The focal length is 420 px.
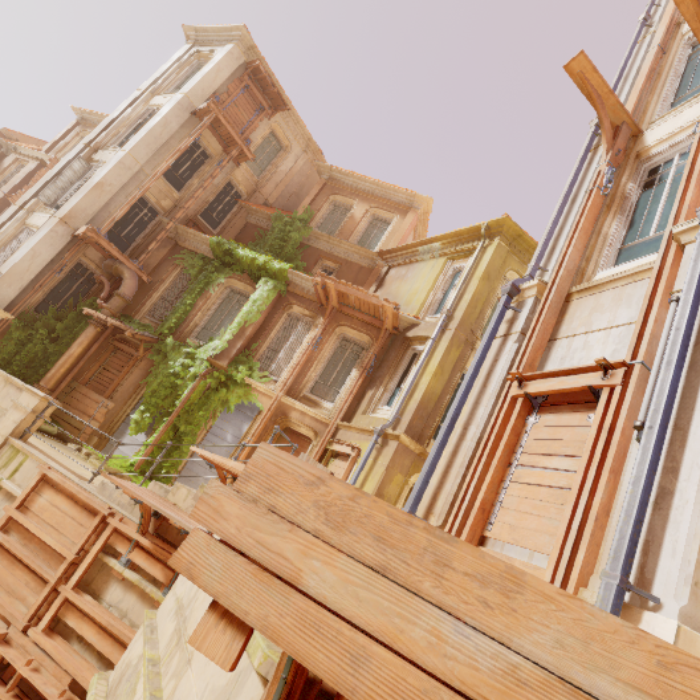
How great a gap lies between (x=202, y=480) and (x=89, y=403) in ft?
16.9

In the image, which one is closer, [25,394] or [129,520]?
[129,520]

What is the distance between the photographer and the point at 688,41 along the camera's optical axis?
9063 millimetres

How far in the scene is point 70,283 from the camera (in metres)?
17.1

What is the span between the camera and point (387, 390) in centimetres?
1419

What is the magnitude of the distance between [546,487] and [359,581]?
3.93m

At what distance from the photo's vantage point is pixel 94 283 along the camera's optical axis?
17.7m

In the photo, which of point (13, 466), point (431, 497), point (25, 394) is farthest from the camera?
point (25, 394)

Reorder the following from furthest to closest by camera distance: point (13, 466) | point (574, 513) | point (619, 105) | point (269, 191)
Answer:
point (269, 191) > point (13, 466) > point (619, 105) > point (574, 513)

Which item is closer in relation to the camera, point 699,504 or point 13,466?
point 699,504

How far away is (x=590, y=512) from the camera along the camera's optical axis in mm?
3718

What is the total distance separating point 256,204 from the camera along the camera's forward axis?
2206cm

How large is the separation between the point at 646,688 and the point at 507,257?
590 inches

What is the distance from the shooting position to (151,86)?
2063cm

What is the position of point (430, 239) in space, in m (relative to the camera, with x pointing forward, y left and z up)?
(17.04, -3.19, 4.32)

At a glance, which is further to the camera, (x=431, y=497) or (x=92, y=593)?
(x=92, y=593)

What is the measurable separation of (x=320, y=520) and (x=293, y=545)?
13cm

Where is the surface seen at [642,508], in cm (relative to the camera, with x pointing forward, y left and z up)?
(315, -226, -122)

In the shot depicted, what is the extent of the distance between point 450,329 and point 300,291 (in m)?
6.20

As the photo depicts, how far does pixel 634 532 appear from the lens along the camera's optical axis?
10.1 feet

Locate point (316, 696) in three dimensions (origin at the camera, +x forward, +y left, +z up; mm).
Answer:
(2525, 210, -2177)

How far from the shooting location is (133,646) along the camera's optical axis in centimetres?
553

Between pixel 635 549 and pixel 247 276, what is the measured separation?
16189mm
